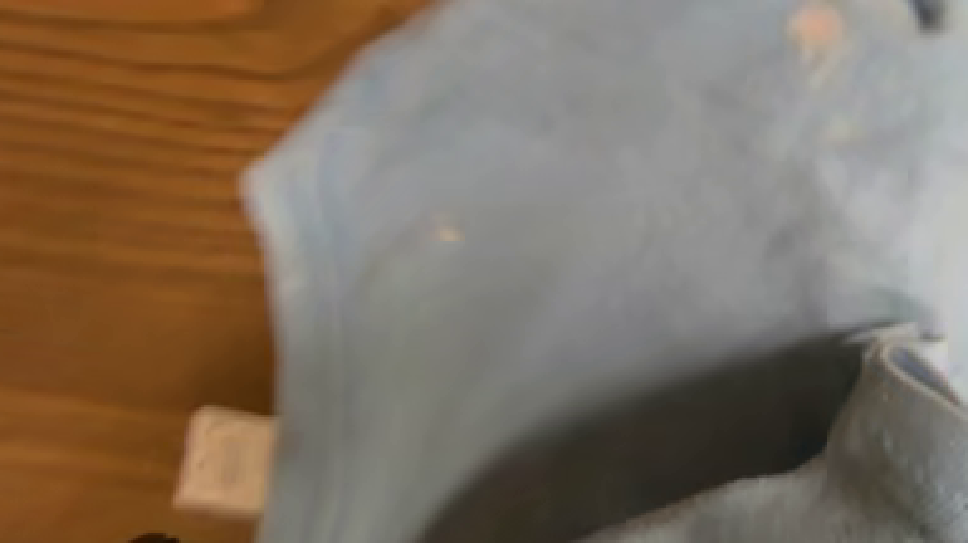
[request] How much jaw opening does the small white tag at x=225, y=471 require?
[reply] 24 mm or so.
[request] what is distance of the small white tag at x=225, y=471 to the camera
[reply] That's 227 mm.
